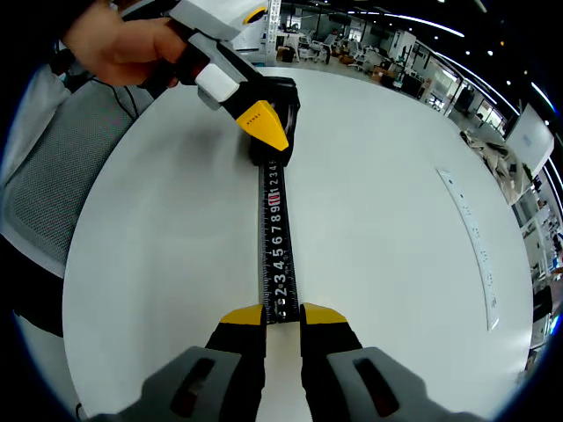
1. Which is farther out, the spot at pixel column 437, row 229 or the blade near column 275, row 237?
the spot at pixel column 437, row 229
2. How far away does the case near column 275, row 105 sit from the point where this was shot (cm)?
15 cm
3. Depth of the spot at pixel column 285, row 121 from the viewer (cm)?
16 cm
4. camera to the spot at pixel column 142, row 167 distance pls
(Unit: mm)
184 mm
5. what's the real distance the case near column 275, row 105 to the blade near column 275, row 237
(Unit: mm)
118 mm
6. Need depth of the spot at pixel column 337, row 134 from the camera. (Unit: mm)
246 mm
